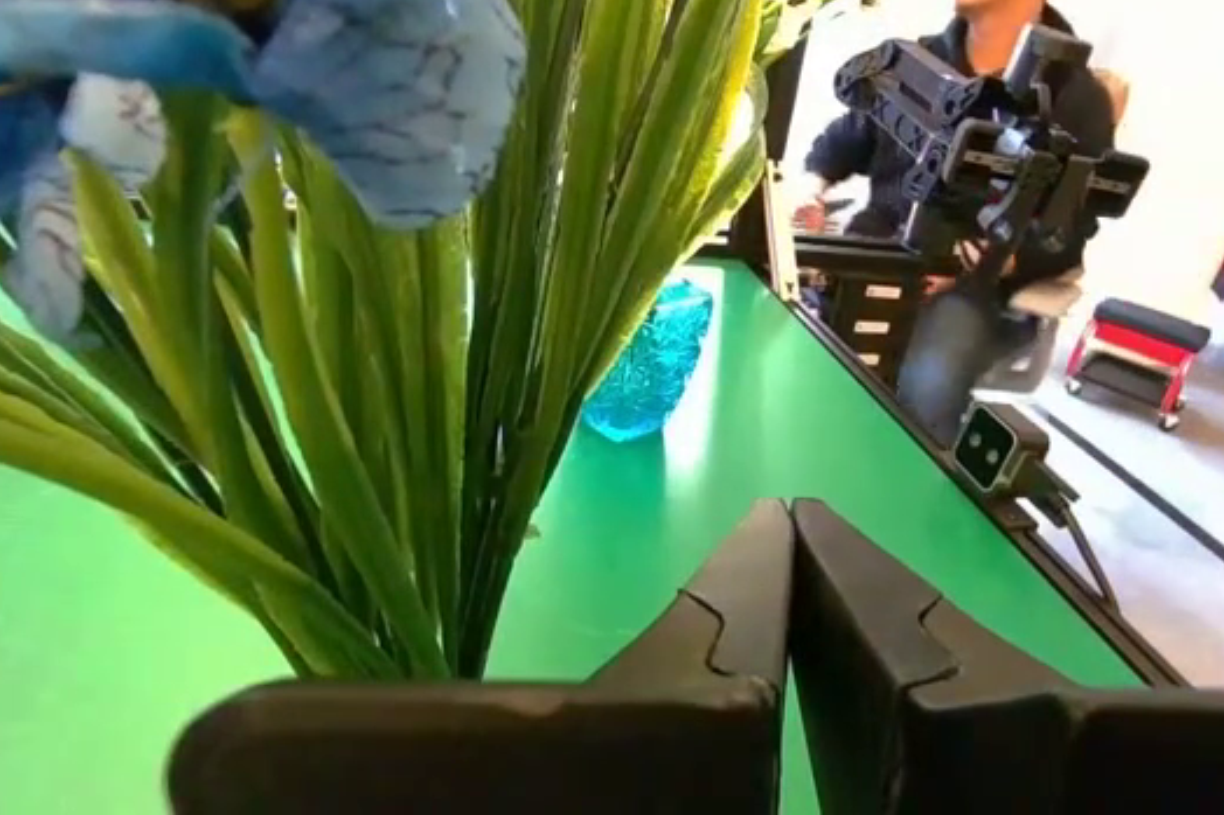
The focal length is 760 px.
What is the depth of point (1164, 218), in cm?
287.6
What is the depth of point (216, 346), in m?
0.09
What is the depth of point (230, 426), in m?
0.09
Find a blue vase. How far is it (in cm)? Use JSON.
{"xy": [631, 405], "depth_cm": 46.8}
